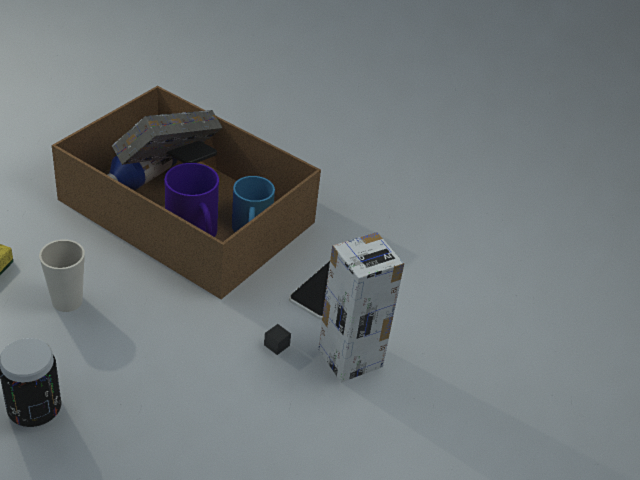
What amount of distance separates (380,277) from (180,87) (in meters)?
0.866

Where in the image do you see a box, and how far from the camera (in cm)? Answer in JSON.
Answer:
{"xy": [359, 305], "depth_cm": 133.6}

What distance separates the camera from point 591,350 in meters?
1.540

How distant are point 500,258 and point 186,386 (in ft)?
2.028

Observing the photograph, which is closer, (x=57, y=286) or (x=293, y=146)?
(x=57, y=286)

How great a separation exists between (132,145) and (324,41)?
2.486ft

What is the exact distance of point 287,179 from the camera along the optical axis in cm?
169.3

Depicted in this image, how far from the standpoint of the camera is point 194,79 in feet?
6.667

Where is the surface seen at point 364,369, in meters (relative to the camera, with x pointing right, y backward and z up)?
(0.068, -1.449, -0.197)

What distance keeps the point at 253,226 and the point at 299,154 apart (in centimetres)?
37.7

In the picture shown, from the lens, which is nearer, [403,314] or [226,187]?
[403,314]

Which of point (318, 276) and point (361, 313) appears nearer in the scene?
point (361, 313)

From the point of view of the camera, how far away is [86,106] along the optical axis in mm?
1920

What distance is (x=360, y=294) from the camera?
52.01 inches

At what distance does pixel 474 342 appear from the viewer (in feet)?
5.017

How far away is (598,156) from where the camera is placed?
1.958 meters

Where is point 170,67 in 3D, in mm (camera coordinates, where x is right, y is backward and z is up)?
(-324, -2059, 373)

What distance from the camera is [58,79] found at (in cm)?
198.3
